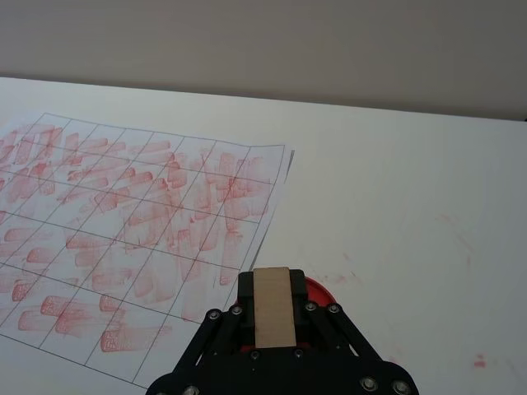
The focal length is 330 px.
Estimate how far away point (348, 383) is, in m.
0.10
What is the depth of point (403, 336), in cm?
17.9
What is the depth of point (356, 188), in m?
0.25
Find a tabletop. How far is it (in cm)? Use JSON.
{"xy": [460, 239], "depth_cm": 21.4}
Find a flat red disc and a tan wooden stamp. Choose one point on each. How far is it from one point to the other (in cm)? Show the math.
Flat red disc: pixel (317, 290), depth: about 17.3 cm
Tan wooden stamp: pixel (271, 316), depth: about 14.5 cm
Gap in the image plane: about 2.6 cm
Depth gap = 17.3 - 14.5 = 2.8 cm
Distance = sqrt(gap in the image plane^2 + depth gap^2) = sqrt(2.6^2 + 2.8^2) = 3.8 cm
